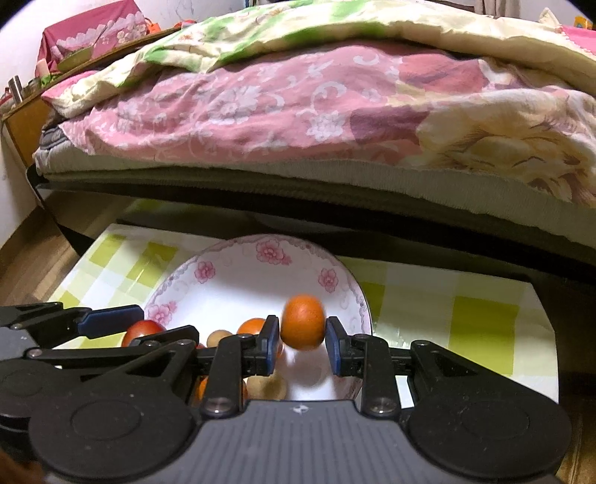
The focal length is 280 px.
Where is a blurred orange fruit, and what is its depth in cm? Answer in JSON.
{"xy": [303, 322], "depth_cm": 13.2}
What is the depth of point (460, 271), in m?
0.18
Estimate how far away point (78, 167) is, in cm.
35.5
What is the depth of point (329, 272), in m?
0.20
